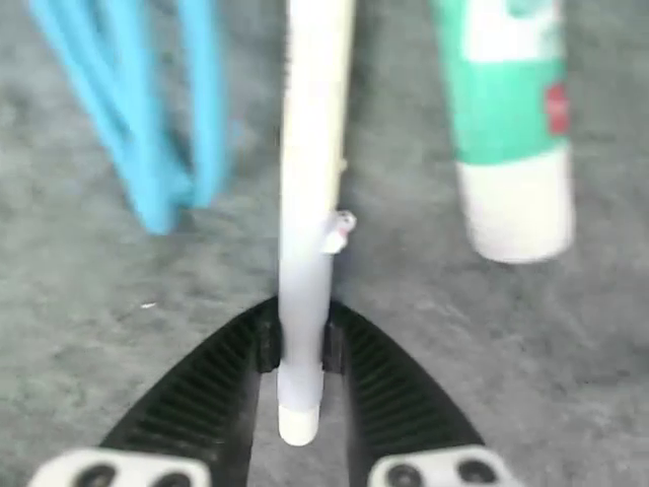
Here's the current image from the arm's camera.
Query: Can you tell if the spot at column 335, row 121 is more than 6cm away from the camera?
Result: Yes
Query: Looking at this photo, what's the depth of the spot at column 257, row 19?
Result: 3.7in from the camera.
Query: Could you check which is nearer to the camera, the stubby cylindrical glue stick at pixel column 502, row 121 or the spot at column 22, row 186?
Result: Pretty sure it's the stubby cylindrical glue stick at pixel column 502, row 121.
